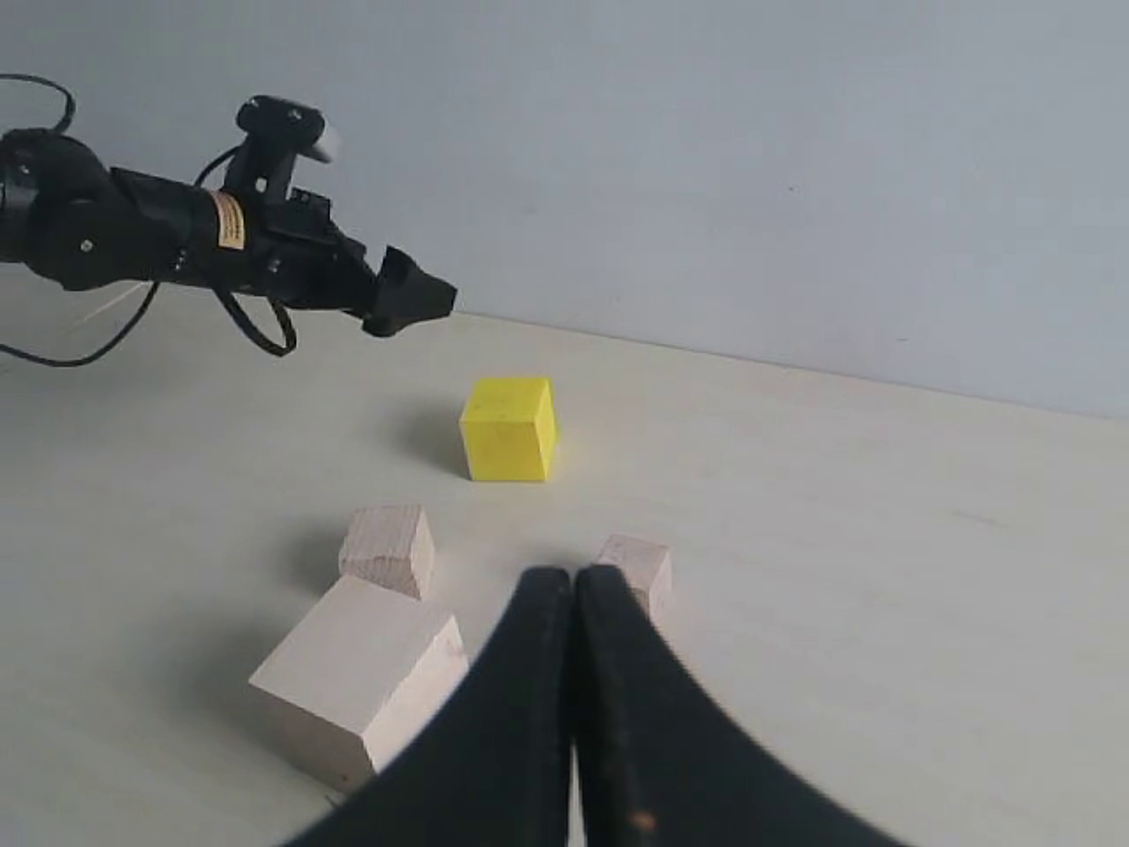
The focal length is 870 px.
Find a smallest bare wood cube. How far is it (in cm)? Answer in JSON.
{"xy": [390, 547], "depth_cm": 55.8}
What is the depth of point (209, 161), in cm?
91.5
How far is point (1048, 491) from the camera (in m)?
0.606
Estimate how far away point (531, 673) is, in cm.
8.7
